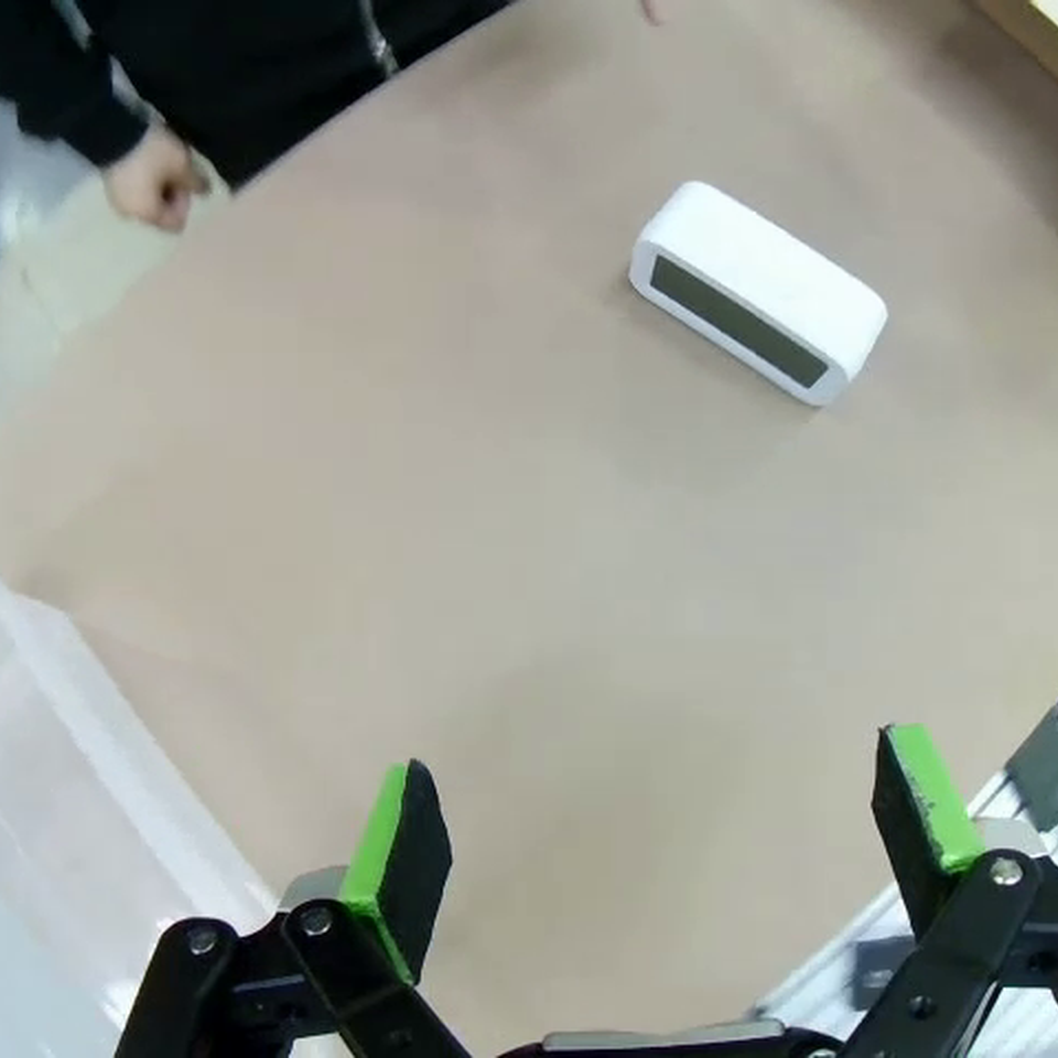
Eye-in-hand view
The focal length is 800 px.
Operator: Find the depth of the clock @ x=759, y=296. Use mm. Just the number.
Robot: 388
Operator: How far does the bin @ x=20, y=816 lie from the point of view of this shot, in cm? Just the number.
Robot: 38.9
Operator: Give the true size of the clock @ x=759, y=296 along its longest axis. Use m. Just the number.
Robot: 0.132
